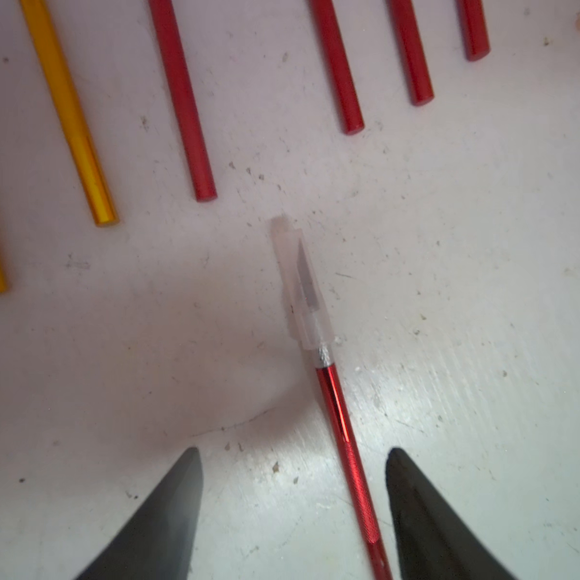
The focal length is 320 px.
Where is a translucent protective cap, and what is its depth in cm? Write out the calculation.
Pixel: (309, 309)
Opposite edges: (286, 230), (318, 348)
Size in pixels = √((318 - 286)² + (348 - 230)²) = 122 px
Actual size ≈ 4.3 cm
Depth = focal length × actual size / size in pixels = 320 × 4.3 / 122 = 11.3 cm
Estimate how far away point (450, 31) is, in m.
0.130
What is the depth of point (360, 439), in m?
0.130
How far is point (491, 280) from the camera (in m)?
0.136
